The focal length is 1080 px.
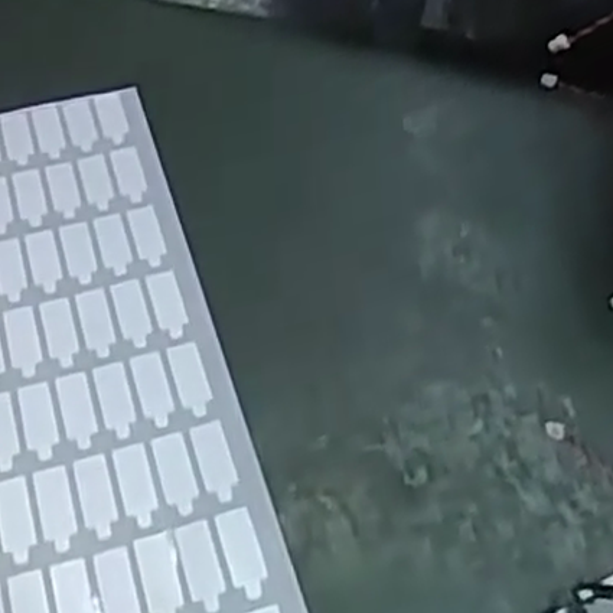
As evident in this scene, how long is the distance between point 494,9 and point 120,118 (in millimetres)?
99

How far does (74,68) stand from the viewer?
278 mm

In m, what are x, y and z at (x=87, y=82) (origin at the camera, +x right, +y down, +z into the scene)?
(-0.058, -0.059, 0.276)

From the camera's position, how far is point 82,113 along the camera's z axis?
0.270 meters

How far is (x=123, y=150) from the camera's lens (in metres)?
0.263

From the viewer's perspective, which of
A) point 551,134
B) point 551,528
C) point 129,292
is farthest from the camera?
point 551,134

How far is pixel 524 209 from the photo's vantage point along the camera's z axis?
0.910 ft

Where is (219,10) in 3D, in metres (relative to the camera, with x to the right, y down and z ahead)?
(-0.024, -0.082, 0.291)

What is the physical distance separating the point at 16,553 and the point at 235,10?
156 mm

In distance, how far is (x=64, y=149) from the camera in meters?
0.262

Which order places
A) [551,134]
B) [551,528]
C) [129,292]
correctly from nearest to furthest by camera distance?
[551,528] → [129,292] → [551,134]

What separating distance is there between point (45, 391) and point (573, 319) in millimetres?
130

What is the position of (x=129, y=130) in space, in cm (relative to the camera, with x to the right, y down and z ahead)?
(-4.5, -4.4, 26.7)

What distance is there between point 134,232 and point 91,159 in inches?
1.04

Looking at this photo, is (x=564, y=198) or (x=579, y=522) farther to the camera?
(x=564, y=198)

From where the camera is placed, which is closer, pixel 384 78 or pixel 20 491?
pixel 20 491

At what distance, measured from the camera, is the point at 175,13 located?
29.1 cm

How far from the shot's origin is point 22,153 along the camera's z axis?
26.0cm

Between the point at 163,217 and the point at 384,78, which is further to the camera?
the point at 384,78

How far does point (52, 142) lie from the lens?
264 mm

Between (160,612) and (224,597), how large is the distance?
1.2cm

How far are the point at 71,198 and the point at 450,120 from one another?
3.90 inches

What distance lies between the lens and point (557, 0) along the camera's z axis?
0.875ft
